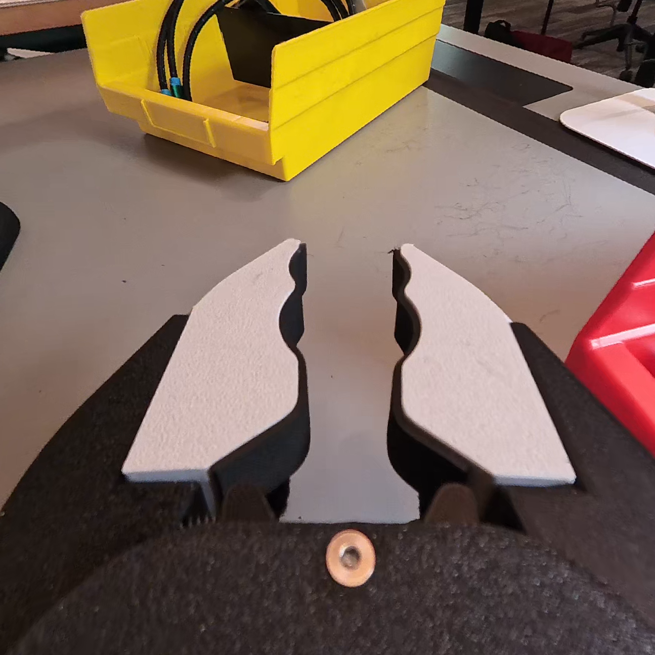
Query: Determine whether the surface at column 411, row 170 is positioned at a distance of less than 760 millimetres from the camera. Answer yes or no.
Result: Yes
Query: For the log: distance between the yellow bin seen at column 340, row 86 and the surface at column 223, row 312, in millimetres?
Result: About 287 millimetres apart.
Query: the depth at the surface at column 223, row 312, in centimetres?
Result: It's 9.7 centimetres away.
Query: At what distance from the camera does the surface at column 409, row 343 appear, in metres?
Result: The surface at column 409, row 343 sits about 0.101 metres away.
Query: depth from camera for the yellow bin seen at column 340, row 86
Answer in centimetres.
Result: Close to 30.7 centimetres.
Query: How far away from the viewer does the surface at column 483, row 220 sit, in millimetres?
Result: Somewhere near 276 millimetres.
